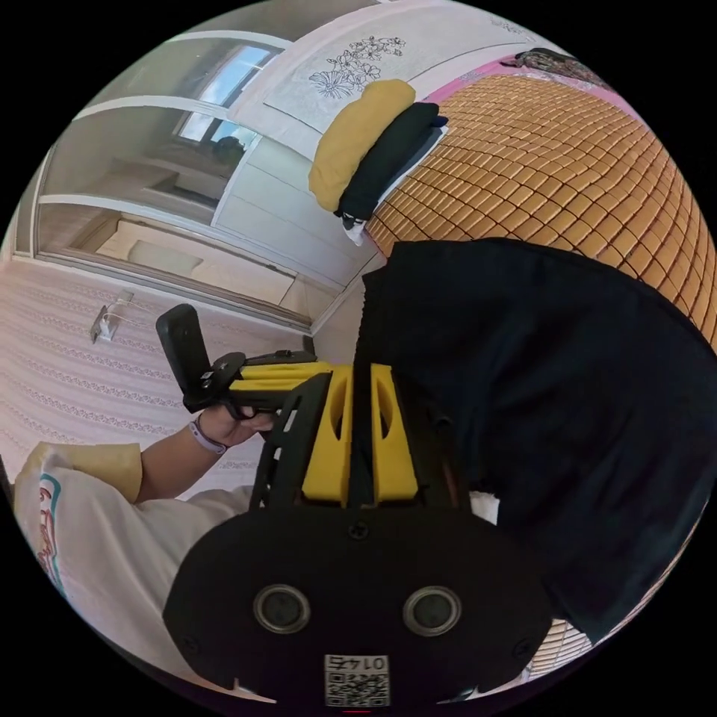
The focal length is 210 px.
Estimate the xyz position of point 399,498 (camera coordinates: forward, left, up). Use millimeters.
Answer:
(58, -12, -41)

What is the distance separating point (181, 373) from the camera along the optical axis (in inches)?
5.96

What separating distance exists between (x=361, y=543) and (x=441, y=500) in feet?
0.094

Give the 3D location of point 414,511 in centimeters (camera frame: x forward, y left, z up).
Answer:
(4.7, -1.5, -3.9)

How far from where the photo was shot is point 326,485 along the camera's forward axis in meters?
0.060

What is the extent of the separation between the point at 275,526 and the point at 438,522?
0.141 ft

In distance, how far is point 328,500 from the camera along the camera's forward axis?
2.25 inches

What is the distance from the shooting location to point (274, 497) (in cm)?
5.5

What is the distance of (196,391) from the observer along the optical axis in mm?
159

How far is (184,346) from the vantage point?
148 millimetres

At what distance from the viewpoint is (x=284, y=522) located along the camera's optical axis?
0.146 ft

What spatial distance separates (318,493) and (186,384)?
0.607 ft

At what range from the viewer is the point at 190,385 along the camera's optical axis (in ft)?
0.533

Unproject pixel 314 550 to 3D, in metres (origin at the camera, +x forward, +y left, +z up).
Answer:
(0.039, 0.011, -0.045)

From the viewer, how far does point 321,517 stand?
0.046m
